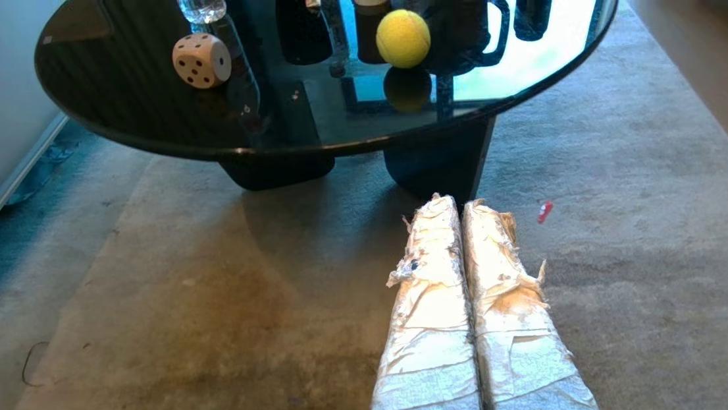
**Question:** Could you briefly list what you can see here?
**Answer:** Table, die, yellow ball, drinking glass, taped gripper fingers

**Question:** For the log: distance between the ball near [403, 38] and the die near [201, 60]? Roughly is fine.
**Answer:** 10 inches

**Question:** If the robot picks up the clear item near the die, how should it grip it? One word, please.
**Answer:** Gently

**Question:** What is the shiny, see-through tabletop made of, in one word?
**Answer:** Glass

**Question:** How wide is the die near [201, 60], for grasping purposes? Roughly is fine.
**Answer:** 3 inches

